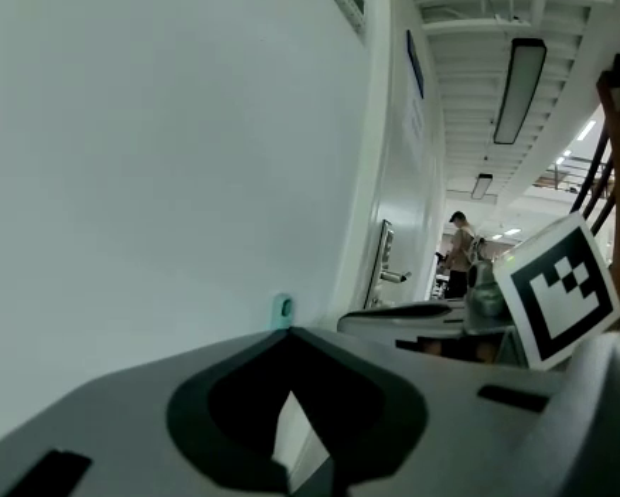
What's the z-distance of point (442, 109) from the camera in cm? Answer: Point (442, 109) sits about 176.4 cm away.
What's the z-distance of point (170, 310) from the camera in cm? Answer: Point (170, 310) sits about 13.8 cm away.
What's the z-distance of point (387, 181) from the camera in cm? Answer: Point (387, 181) sits about 46.2 cm away.
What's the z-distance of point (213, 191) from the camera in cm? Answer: Point (213, 191) sits about 14.7 cm away.
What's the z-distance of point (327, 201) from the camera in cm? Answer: Point (327, 201) sits about 28.4 cm away.
